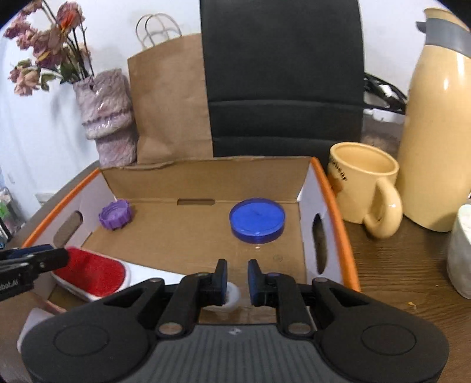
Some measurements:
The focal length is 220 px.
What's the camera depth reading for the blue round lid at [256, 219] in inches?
About 10.0 in.
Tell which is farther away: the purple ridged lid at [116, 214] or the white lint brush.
The purple ridged lid.
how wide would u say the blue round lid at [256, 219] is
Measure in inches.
About 2.5 in.
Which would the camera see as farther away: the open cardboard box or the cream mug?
The cream mug.
